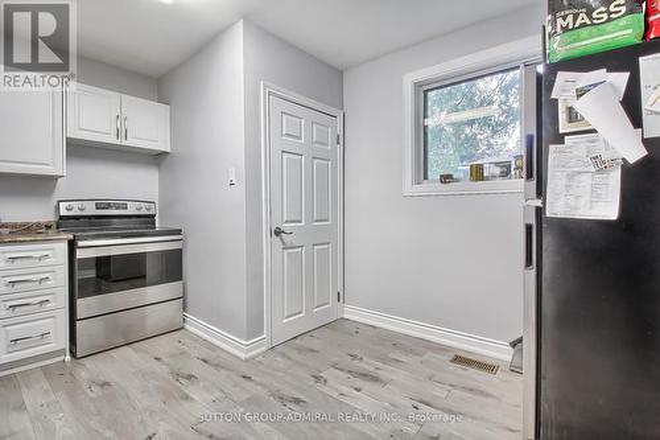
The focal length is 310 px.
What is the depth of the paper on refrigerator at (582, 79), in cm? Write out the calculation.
Edge pixels: (553, 84), (628, 82)
Actual size ≈ 22.4 cm
Apparent size = √((628 − 553)² + (84 − 82)²) = 75 px
Depth = focal length × actual size / apparent size = 310 × 22.4 / 75 = 92.6 cm
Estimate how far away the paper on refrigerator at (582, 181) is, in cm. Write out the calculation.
Edge pixels: (584, 134), (584, 219)
Actual size ≈ 25.9 cm
Apparent size = 219 − 134 = 85 px
Depth = focal length × actual size / apparent size = 310 × 25.9 / 85 = 94.5 cm
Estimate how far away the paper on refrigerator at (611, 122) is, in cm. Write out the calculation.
Edge pixels: (590, 87), (632, 164)
Actual size ≈ 25.1 cm
Apparent size = √((632 − 590)² + (164 − 87)²) = 88 px
Depth = focal length × actual size / apparent size = 310 × 25.1 / 88 = 88.4 cm
